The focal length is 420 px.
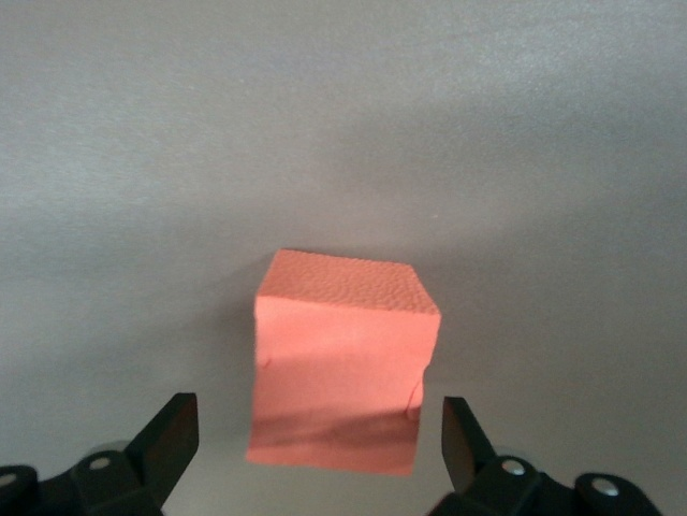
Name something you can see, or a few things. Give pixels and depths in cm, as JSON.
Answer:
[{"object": "orange block", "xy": [341, 360], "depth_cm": 12.9}]

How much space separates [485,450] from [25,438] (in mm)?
220

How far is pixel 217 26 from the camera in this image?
0.156 metres

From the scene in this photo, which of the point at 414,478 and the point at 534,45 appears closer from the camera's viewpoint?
the point at 534,45

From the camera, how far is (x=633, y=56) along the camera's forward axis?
160 mm

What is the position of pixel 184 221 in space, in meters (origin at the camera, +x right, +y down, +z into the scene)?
(-0.069, -0.017, 0.176)

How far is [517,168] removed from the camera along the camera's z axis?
17.2 centimetres

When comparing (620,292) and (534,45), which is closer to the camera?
(534,45)

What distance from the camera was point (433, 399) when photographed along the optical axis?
0.201 metres

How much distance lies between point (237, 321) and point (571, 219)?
153 millimetres

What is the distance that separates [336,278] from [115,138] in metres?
0.107

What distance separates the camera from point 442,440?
15.0 centimetres

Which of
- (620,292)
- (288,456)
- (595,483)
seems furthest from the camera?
(620,292)

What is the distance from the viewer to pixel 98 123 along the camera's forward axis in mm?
165

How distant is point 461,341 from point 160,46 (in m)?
0.175

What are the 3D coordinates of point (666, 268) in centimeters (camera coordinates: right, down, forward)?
(14.2, 0.2, 18.4)

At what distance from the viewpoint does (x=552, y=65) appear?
0.528ft

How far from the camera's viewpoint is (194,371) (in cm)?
19.6
